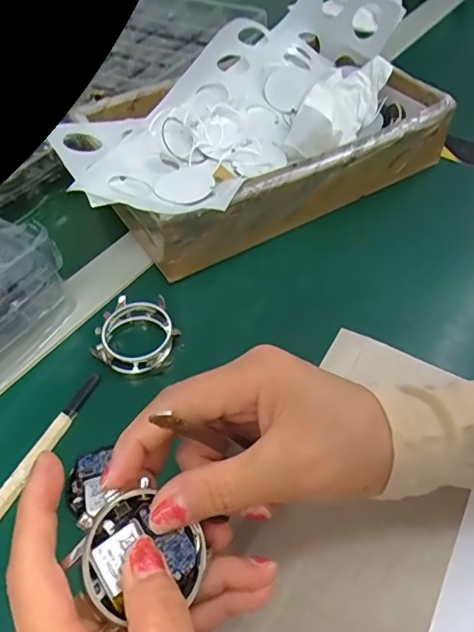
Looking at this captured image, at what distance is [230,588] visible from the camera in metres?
0.190

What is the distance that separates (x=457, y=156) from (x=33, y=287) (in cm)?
38.4

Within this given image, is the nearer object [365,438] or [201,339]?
[365,438]

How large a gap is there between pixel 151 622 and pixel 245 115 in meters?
0.368

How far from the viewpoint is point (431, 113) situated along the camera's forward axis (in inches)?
15.42

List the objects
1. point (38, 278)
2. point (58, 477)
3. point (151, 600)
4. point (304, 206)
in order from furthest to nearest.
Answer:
1. point (304, 206)
2. point (38, 278)
3. point (58, 477)
4. point (151, 600)

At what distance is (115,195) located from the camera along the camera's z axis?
32.4 cm

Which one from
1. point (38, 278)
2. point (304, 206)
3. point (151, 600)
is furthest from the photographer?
point (304, 206)

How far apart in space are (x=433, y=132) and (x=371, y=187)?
2.50 inches

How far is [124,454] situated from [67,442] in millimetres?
139

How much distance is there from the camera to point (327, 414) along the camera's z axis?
188mm

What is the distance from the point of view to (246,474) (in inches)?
7.06

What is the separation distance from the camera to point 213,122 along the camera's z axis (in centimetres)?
39.4

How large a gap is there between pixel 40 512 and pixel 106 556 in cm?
2.8

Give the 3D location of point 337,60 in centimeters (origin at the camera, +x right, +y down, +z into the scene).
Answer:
(9.9, -25.2, 49.4)

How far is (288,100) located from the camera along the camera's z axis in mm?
430

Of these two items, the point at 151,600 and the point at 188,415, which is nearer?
the point at 151,600

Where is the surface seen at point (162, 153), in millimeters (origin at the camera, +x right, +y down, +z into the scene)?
(-56, -123, 380)

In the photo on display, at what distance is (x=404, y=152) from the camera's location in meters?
0.405

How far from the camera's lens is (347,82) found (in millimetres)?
405

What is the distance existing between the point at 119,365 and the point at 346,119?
261 millimetres

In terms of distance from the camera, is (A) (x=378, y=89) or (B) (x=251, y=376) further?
(A) (x=378, y=89)

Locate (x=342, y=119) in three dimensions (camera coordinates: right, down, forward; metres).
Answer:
(0.084, -0.156, 0.398)
